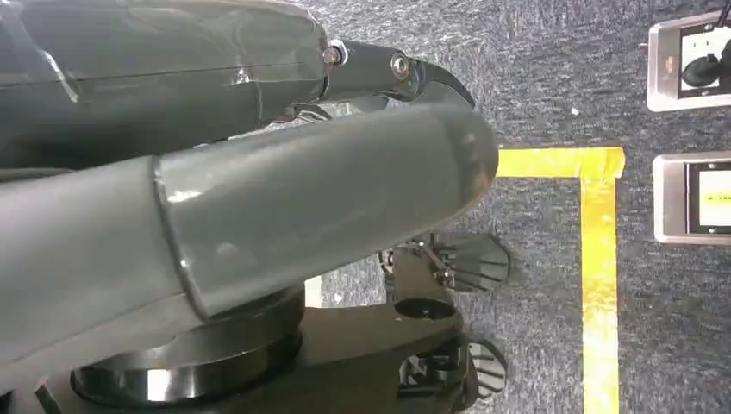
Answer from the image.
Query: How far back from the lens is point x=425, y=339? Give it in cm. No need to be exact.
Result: 24
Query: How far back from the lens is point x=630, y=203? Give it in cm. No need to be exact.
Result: 52
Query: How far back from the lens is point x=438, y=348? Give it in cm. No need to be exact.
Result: 25
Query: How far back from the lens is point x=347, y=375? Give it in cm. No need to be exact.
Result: 20
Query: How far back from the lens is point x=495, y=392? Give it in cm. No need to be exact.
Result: 63
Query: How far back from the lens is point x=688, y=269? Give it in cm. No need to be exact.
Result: 49
